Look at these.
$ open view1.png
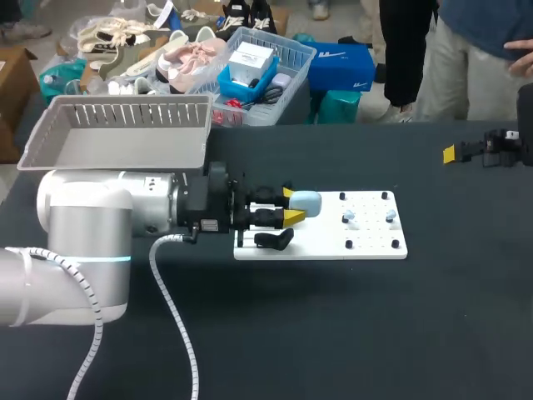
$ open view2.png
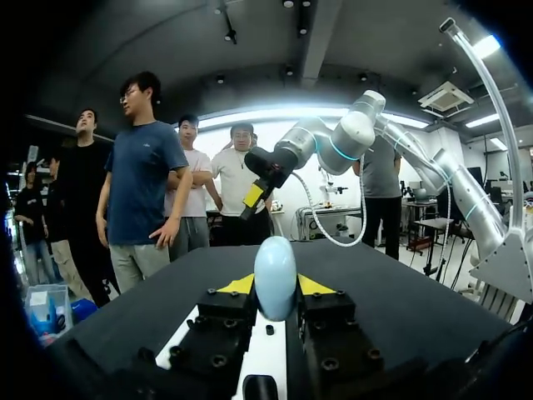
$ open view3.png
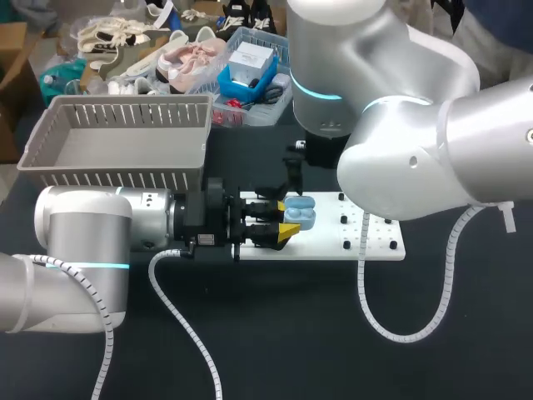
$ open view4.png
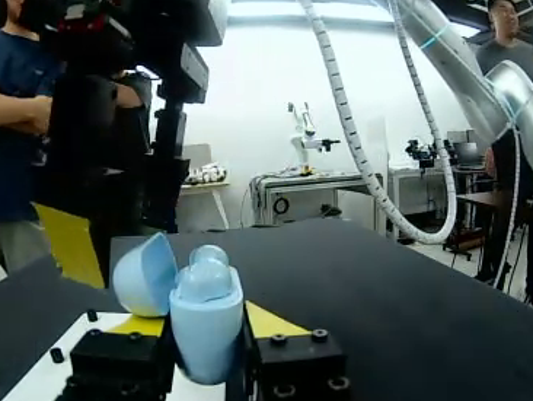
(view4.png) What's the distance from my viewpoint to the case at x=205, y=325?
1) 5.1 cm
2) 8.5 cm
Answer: 2)
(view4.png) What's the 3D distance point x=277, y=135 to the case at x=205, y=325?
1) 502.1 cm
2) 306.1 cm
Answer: 2)
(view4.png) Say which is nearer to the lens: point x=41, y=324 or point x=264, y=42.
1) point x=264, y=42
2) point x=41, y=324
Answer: 2)
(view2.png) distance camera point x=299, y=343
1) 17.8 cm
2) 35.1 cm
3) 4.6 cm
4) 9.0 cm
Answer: 1)
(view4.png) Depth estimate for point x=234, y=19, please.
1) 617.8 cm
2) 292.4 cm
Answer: 2)
